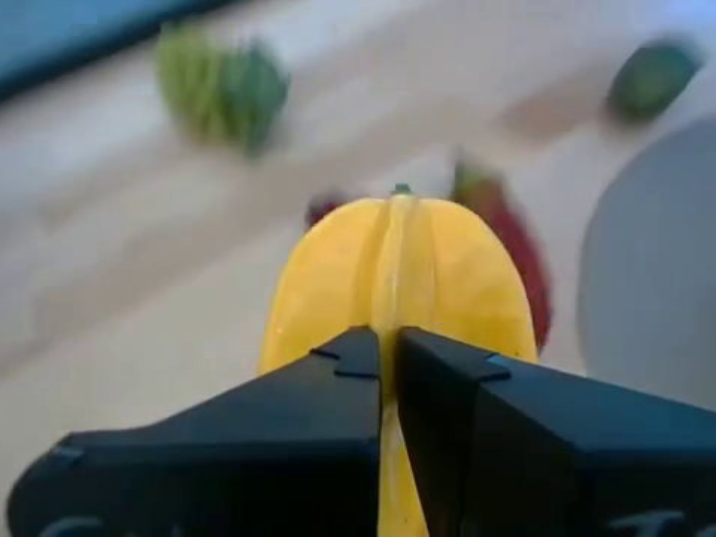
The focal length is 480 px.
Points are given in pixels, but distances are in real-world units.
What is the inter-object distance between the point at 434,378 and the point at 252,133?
0.32m

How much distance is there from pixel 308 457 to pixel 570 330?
0.32 m

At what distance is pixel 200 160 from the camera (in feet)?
1.23

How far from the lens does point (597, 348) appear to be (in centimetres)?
31.7

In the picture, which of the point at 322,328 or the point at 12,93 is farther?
the point at 12,93

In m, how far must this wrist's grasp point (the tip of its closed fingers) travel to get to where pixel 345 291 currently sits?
0.02

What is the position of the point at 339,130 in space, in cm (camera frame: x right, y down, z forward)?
(-1.6, -11.1, 38.9)

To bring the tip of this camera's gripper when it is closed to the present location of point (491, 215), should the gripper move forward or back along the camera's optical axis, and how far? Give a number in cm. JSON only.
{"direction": "forward", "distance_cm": 21.6}

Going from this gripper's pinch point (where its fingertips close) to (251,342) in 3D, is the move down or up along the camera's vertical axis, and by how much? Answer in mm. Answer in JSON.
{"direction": "down", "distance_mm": 29}

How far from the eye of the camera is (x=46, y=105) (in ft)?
1.29

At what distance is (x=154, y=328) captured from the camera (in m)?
0.32

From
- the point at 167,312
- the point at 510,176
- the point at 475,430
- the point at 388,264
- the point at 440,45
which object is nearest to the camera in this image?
the point at 475,430

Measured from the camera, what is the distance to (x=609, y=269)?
340mm

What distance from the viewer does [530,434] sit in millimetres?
51

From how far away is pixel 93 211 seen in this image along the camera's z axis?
35.4 cm

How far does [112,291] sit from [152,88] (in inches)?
7.26

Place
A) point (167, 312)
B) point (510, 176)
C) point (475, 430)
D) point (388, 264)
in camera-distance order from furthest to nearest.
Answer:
1. point (510, 176)
2. point (167, 312)
3. point (388, 264)
4. point (475, 430)

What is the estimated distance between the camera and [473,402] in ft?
0.22

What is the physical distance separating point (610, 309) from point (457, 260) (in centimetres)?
24.9

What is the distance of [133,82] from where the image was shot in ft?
1.33

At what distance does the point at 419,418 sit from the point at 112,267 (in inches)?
12.40

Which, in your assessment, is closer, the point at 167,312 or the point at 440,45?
the point at 167,312

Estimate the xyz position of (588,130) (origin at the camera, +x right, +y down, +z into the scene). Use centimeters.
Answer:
(18.3, -11.0, 39.0)

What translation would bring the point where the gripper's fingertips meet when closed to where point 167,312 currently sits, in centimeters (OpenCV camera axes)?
(-13.6, 1.0, 21.4)

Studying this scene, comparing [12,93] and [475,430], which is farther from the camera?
[12,93]

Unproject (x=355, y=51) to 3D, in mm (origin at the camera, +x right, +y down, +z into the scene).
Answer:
(-2, -190, 424)
